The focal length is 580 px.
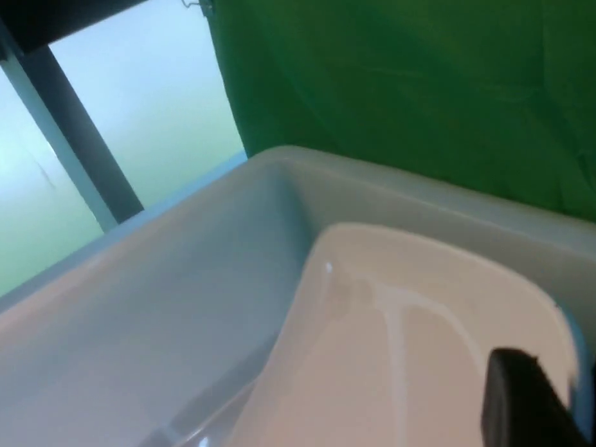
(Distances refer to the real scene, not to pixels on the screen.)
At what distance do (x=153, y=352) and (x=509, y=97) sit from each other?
308mm

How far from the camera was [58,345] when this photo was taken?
40.0cm

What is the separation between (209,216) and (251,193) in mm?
38

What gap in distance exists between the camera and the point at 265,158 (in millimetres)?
478

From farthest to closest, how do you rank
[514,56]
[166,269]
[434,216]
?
[166,269] > [434,216] > [514,56]

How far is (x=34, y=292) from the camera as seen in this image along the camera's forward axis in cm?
39.7

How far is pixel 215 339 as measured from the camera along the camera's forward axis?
1.552 feet

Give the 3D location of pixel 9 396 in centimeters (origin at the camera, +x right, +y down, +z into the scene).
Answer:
(-18.3, 11.1, 38.8)

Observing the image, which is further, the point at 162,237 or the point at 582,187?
the point at 162,237

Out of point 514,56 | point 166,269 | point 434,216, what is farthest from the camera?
point 166,269

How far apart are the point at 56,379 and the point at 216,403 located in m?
0.126

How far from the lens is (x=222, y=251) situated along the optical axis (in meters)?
0.457

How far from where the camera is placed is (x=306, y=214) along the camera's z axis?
484 millimetres

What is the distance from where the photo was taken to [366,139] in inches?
15.88

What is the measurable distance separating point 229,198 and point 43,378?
0.175 meters

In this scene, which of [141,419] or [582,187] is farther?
[141,419]

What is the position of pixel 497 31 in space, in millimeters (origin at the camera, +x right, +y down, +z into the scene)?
(96, -92, 277)

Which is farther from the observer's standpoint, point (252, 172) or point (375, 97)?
point (252, 172)

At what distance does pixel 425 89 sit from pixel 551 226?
105mm

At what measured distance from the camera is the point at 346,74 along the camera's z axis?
1.252ft

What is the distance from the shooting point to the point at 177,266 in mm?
438

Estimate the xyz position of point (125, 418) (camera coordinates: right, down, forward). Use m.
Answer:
(-0.127, 0.144, 0.443)

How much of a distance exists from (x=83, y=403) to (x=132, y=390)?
34mm
